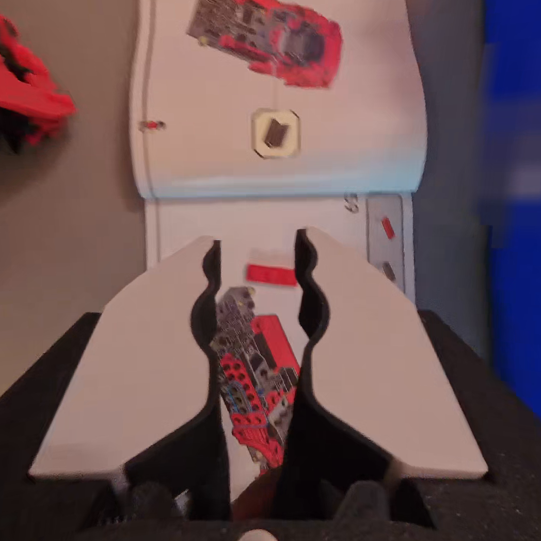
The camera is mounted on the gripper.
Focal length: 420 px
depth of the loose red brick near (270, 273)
Roughly 19.5 centimeters
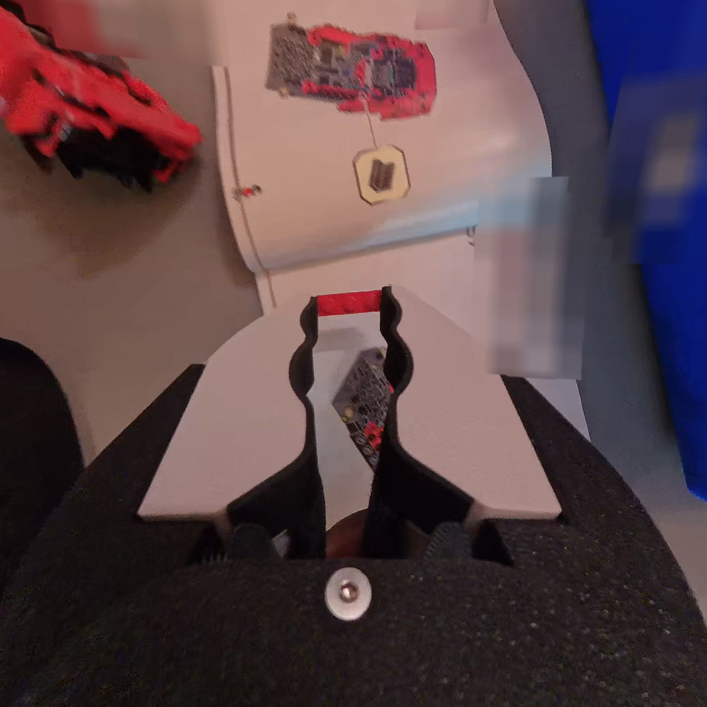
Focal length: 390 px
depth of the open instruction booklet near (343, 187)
Roughly 14.7 centimeters
